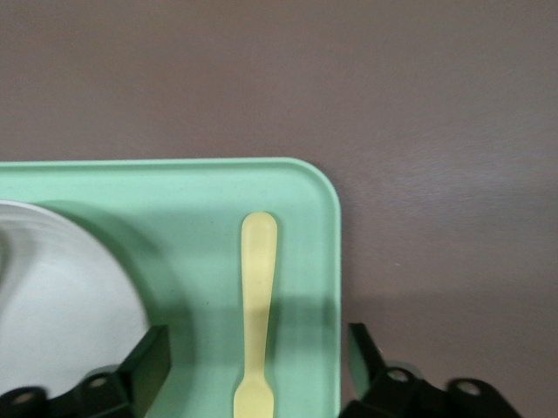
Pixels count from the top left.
Input: Please find the distance between the plate at (72,315) and the gripper's fingertips. Use a full sentence.
Output: The plate at (72,315) is located 142 mm from the end effector's fingertips.
Input: Please find the distance between the tray at (167,217) and the gripper's fingertips. Use a full sentence.
Output: The tray at (167,217) is located 102 mm from the end effector's fingertips.
